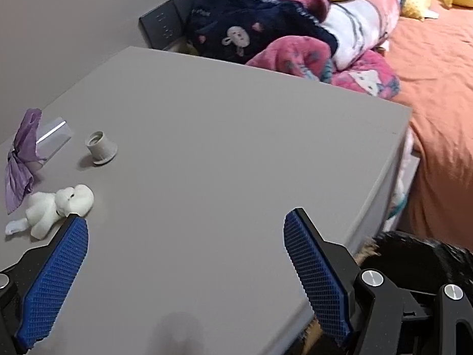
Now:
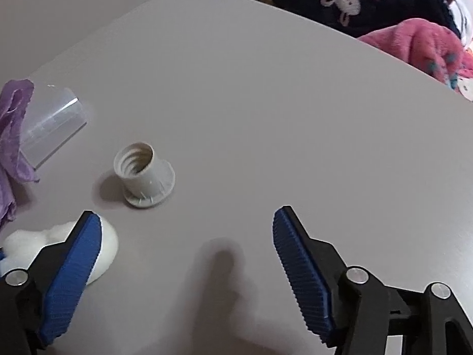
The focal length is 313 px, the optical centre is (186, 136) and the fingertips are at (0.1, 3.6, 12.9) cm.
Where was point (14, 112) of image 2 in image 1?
[33, 124]
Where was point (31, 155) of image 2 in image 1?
[40, 155]
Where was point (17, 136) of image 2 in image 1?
[34, 139]
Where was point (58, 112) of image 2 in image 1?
[54, 130]
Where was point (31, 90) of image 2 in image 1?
[40, 114]
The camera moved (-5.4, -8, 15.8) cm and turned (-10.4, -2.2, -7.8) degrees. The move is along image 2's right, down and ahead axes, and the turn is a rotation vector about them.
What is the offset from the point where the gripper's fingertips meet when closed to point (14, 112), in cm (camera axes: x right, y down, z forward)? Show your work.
Match in image 1: (33, 124)
Lens distortion: large, but it mostly cancels out here
With the camera's turn undone = (33, 124) rotated by (10.4, 2.2, 7.8) degrees = (50, 47)
Disparity in y = 47 - 112 = -65 px
Pixels from centre = 47 - 136 = -89 px
Depth = (focal length * move down - pixels from centre * move ahead) / disparity = (313 * (-8) - (-89) * 15.8) / (-65) = (-2504 - (-1406.2)) / (-65) = -1097.8 / (-65) = 16.9 cm
Right of the camera: about -10.5 cm
Down from the camera: about -1.4 cm
Offset = (right, down, depth) - fingertips = (-10.5, -1.4, 16.9) - (0.1, 3.6, 12.9) = (-10.6, -5.0, 4.0) cm
Would the fingertips close on that exact spot? no
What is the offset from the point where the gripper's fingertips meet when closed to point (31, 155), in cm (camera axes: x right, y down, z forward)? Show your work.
Match in image 1: (40, 155)
Lens distortion: large, but it mostly cancels out here
With the camera's turn undone = (40, 155) rotated by (10.4, 2.2, 7.8) degrees = (55, 79)
Disparity in y = 79 - 155 = -76 px
Pixels from centre = 79 - 136 = -57 px
Depth = (focal length * move down - pixels from centre * move ahead) / disparity = (313 * (-8) - (-57) * 15.8) / (-76) = (-2504 - (-900.6)) / (-76) = -1603.4 / (-76) = 21.1 cm
Right of the camera: about -11.5 cm
Down from the camera: about 1.4 cm
Offset = (right, down, depth) - fingertips = (-11.5, 1.4, 21.1) - (0.1, 3.6, 12.9) = (-11.6, -2.2, 8.2) cm
Would the fingertips close on that exact spot? no
